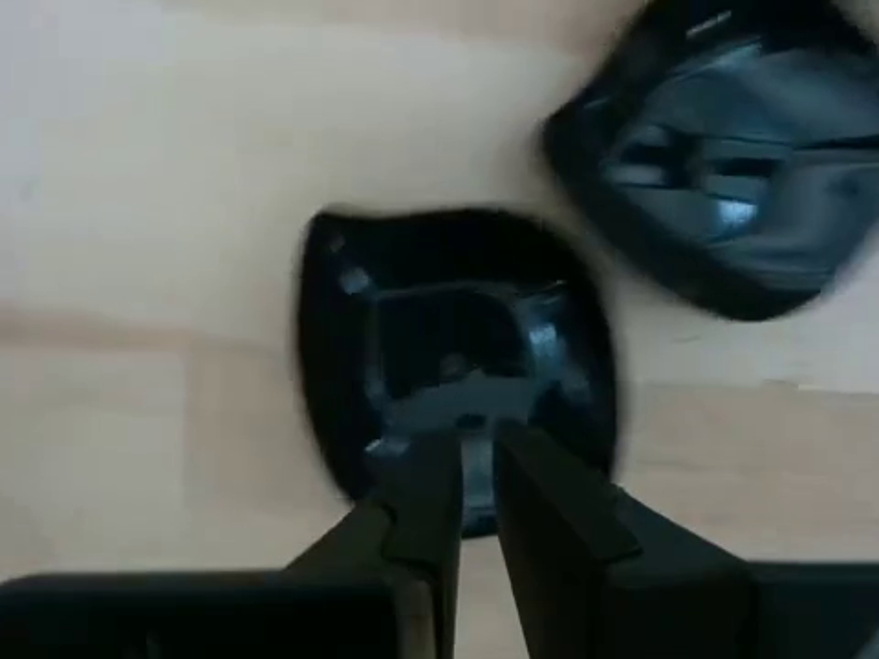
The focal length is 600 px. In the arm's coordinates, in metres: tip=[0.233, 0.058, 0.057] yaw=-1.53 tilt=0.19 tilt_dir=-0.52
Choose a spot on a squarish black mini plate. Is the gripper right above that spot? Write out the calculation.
Squarish black mini plate: at (447, 330)
Where the gripper would land: (434, 372)
Gap right in the picture: about 0.003 m
Gap up in the picture: about 0.012 m
Picture right, in the arm's axes = (cos(yaw), sin(yaw)) = (cos(-1.53), sin(-1.53)) = (0.041, -0.999)
Picture up, in the arm's axes = (-sin(yaw), cos(yaw)) = (0.999, 0.041)
Move = gap right * picture right + gap up * picture up = 0.003 * (0.041, -0.999) + 0.012 * (0.999, 0.041) = (0.012, -0.003) m
New position = tip + move = (0.233, 0.058) + (0.012, -0.003) = (0.245, 0.055) m
Distance to move = sqrt(0.012^2 + (-0.003)^2) = 0.012 m
Lined up (within 0.02 m)? 0.012 < 0.02, so yes
